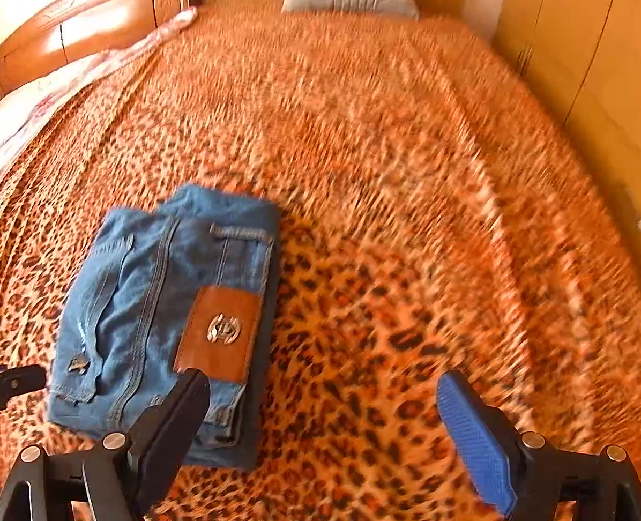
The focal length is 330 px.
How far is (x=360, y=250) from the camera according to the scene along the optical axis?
0.326 metres

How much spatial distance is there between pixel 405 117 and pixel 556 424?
46.7 centimetres

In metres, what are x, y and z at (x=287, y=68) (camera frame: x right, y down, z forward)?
(-0.065, -0.380, 0.570)

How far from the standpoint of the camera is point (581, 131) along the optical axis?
725 mm

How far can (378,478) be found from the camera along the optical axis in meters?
0.209

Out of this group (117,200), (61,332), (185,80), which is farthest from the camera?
(185,80)

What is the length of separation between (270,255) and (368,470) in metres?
0.201

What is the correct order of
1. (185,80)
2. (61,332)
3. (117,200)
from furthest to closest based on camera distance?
(185,80) > (117,200) > (61,332)

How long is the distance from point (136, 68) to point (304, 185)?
63.3cm

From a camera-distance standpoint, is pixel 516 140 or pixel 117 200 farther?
pixel 516 140

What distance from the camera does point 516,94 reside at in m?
0.592

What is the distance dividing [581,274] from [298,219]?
14.17 inches

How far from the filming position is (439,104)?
51.1 centimetres

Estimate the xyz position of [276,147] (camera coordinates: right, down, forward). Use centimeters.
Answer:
(-5.9, -15.1, 41.9)

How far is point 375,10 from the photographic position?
927 millimetres

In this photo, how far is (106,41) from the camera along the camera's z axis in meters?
1.143

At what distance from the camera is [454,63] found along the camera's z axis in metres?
0.650

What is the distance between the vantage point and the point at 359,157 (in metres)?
0.412

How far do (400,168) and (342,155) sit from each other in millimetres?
76

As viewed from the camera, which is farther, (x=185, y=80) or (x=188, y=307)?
(x=185, y=80)

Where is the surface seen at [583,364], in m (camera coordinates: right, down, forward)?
(0.283, 0.106, 0.256)

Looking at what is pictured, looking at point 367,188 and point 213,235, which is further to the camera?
point 367,188

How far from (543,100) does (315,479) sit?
1.354 meters
